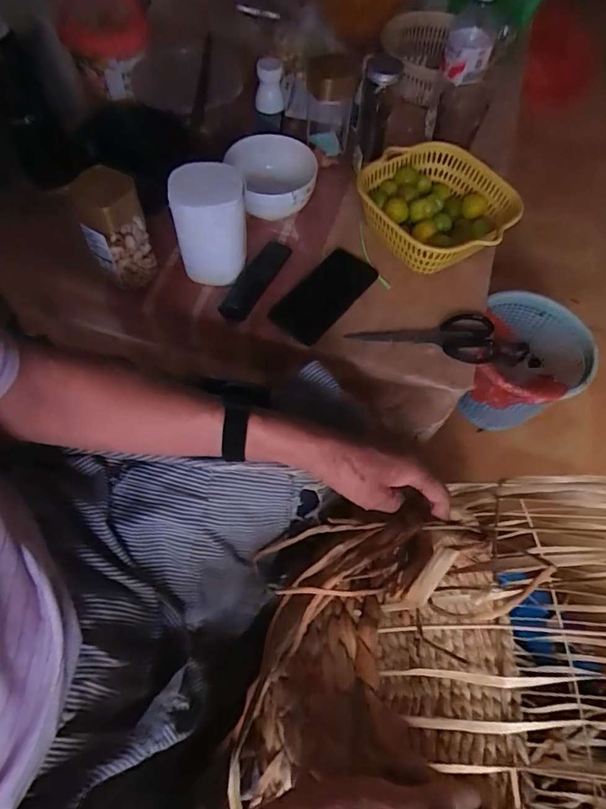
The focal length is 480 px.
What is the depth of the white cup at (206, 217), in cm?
63.3
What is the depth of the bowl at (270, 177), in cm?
72.9
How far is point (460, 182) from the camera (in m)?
0.66
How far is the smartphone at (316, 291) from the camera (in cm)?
66.8
